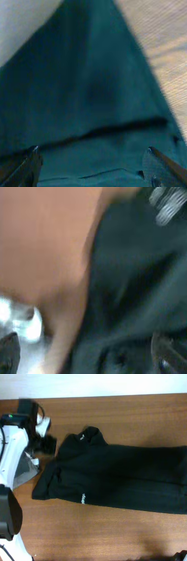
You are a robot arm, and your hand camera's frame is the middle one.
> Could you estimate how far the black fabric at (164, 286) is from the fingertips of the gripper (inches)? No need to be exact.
7 inches
